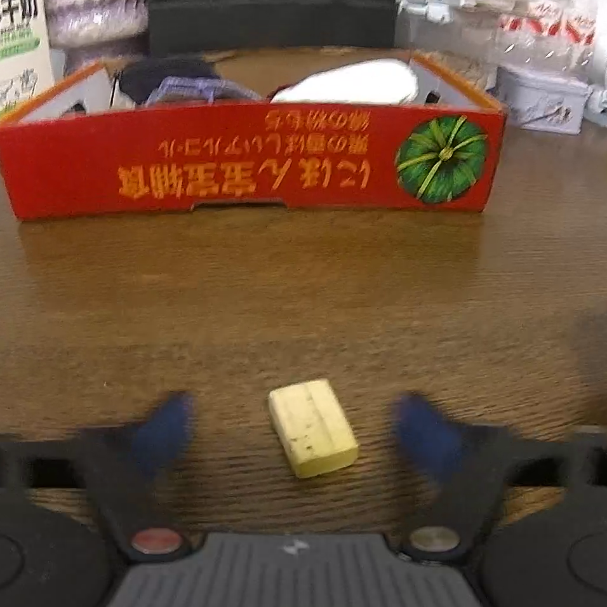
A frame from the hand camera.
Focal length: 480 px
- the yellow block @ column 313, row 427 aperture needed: 2.3 centimetres
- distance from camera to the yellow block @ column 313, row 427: 14.8 centimetres
